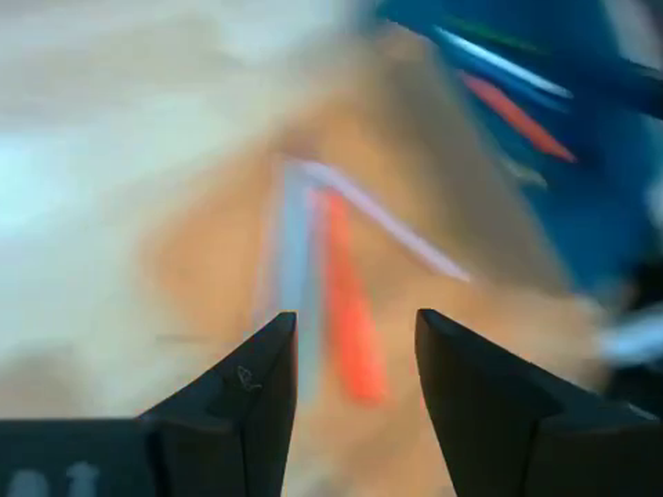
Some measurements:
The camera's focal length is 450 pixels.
Which of the surface at (369, 235) and the surface at (86, 214) is at the greater distance from the camera?
the surface at (369, 235)
The surface at (660, 271) or the surface at (450, 106): which one is nearer the camera?
the surface at (450, 106)
Which one is more distant from the lens: the surface at (206, 278) or the surface at (286, 431)?
the surface at (206, 278)
I need the actual distance from the surface at (86, 214) to the surface at (238, 62), not the on-screen one. (in inches)
around 4.7 inches
What's the distance from my viewpoint to the surface at (238, 62)? (in inches)
around 9.9 inches
